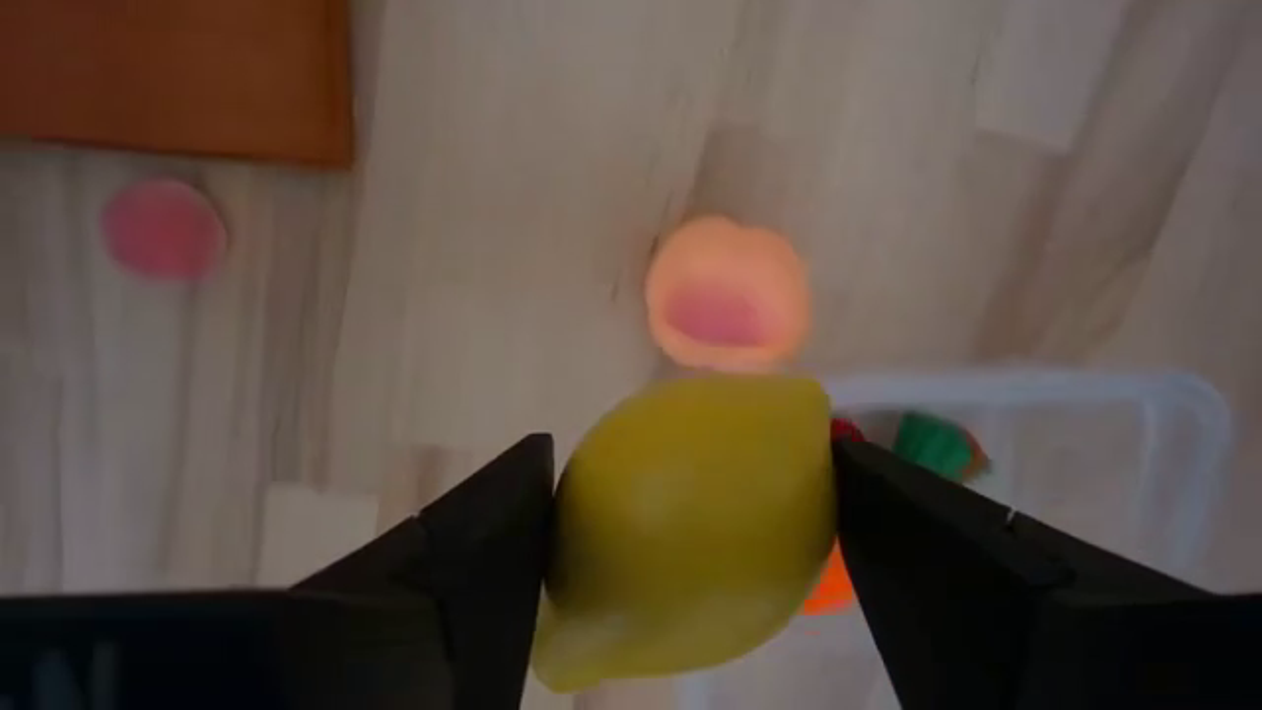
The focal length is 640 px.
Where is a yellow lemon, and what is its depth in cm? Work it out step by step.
Position in the image: (695, 531)
Endpoints: (684, 379), (684, 671)
Apparent size = 671 - 379 = 292 px
Real size ~ 4.2 cm
Distance = focal length * real size / apparent size = 640 * 4.2 / 292 = 9.2 cm
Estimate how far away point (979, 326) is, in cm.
24.9
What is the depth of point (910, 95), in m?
0.22
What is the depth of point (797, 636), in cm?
28.4
